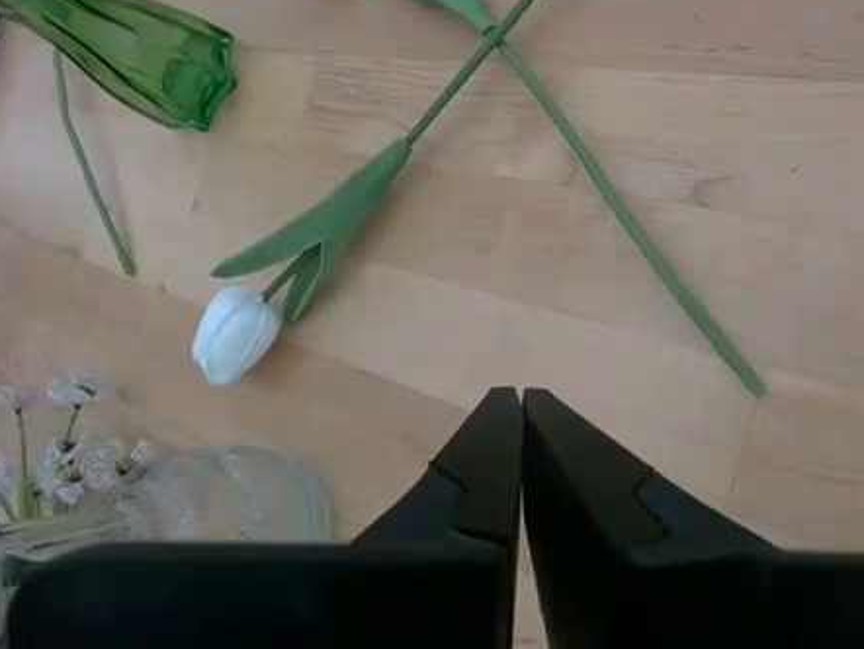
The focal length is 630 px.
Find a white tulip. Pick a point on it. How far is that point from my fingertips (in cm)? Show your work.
Where the fingertips would meet: pixel (523, 407), depth ≈ 10.9 cm
White tulip: pixel (235, 333), depth ≈ 28.2 cm
Forward = object depth − fingertip depth = 28.2 − 10.9 = 17.3 cm
Right of the fingertips ≈ -11.2 cm
Down from the fingertips ≈ -0.4 cm
Total distance = √(forward² + right² + down²) = √(17.3² + (-11.2)² + (-0.4)²) = 20.6 cm
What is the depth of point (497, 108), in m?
0.262
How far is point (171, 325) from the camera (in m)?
0.349
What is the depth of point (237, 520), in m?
0.237
